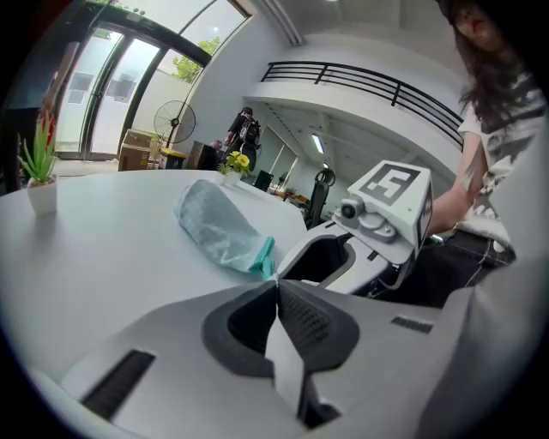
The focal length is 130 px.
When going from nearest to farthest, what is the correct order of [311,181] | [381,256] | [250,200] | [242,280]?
[381,256] < [242,280] < [250,200] < [311,181]

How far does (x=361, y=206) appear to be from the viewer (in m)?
0.124

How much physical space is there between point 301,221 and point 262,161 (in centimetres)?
432.3

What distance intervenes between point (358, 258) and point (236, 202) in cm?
39.3

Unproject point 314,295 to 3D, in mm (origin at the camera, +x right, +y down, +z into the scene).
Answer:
(27, 53, 79)

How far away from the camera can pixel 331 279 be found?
0.353ft

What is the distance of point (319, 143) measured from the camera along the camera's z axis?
131.43 inches

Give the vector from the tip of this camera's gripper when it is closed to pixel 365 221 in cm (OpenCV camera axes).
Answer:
(8.7, -5.0, 0.9)

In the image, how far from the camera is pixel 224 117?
2424mm

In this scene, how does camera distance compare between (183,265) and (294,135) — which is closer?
(183,265)

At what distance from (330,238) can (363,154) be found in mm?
4216

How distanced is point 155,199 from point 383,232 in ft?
1.256

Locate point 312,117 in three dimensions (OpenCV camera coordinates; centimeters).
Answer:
(93.6, -249.2, 266.2)

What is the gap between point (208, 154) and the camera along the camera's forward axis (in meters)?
2.140

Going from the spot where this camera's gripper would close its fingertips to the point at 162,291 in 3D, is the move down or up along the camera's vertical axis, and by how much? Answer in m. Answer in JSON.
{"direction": "down", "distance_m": 0.023}

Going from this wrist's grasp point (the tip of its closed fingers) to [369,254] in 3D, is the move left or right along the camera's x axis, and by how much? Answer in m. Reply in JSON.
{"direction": "right", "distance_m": 0.082}

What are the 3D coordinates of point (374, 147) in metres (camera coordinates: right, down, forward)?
(2.352, -1.666, 2.383)

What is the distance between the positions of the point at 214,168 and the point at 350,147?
11.771 feet

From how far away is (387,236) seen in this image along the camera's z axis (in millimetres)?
98

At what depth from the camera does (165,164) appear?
1675 millimetres

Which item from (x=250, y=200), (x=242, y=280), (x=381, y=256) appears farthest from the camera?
(x=250, y=200)

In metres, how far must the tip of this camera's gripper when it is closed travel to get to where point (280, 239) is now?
0.229

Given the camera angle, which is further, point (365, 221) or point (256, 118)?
point (256, 118)

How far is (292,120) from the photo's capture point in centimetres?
330.6

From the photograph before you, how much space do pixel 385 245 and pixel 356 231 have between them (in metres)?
0.035

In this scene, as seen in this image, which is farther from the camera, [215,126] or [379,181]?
[215,126]

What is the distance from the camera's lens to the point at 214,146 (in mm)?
2359
